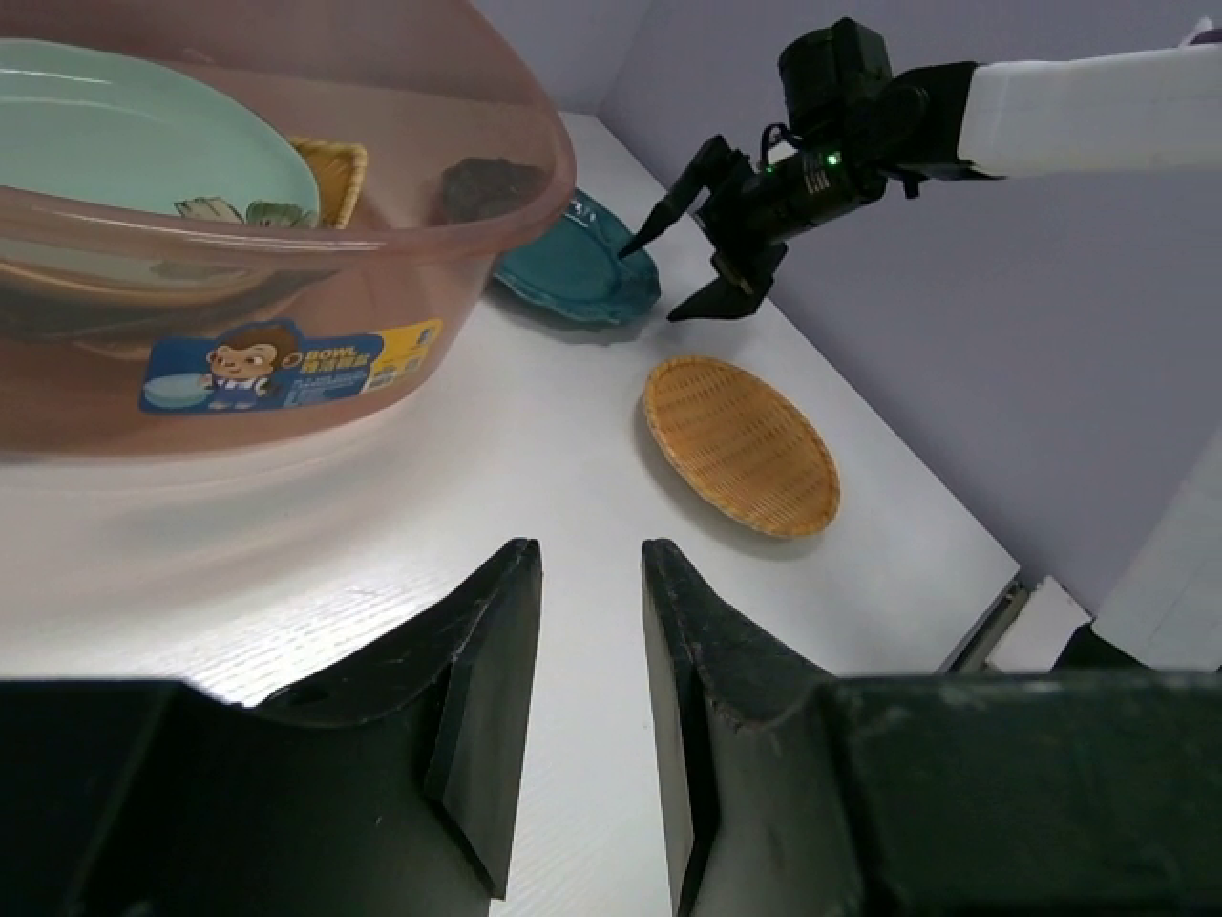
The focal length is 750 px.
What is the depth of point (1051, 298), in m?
0.66
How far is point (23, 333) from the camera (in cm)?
26.7
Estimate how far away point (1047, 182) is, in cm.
63.5
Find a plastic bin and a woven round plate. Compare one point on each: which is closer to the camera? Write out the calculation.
Plastic bin: at (413, 81), depth ≈ 51.3 cm
Woven round plate: at (732, 434), depth ≈ 59.5 cm
Comparison: 51.3 < 59.5
Closer: plastic bin
